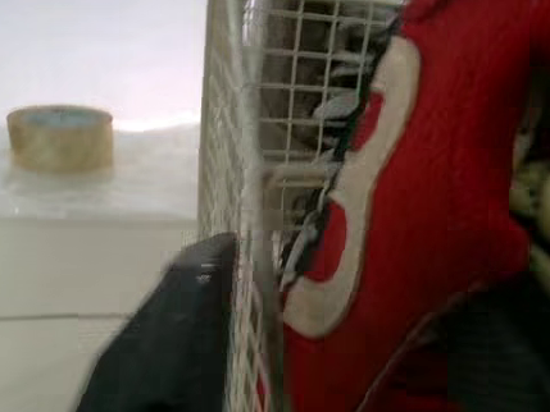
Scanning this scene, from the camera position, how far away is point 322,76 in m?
0.21

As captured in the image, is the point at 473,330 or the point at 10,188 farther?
the point at 10,188

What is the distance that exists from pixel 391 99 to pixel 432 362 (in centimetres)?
4.3

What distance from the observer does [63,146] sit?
1.595 ft

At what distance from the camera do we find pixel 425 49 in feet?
0.20

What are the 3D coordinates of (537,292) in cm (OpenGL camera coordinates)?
(3.4, -1.1, -6.5)

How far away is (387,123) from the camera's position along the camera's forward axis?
64 mm

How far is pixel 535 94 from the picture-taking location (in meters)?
0.06

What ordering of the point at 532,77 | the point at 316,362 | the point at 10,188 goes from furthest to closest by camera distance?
the point at 10,188
the point at 316,362
the point at 532,77

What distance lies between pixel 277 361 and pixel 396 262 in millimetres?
37

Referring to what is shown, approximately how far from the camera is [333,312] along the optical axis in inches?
2.94

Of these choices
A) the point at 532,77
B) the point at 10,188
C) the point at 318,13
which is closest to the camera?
the point at 532,77

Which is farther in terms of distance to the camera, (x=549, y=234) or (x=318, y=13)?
(x=318, y=13)

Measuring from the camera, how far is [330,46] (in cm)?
19.5

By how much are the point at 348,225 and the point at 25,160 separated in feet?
1.65

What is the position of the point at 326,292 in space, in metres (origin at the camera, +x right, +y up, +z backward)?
(0.008, -0.013, -0.076)

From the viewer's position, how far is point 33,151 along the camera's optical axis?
49.3cm

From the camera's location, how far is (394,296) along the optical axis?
0.07 m

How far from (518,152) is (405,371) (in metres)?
0.04

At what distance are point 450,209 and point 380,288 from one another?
0.050ft

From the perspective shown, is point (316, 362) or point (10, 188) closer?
point (316, 362)

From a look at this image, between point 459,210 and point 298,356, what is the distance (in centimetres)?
4.1

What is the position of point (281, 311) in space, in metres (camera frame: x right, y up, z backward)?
(0.001, -0.019, -0.090)
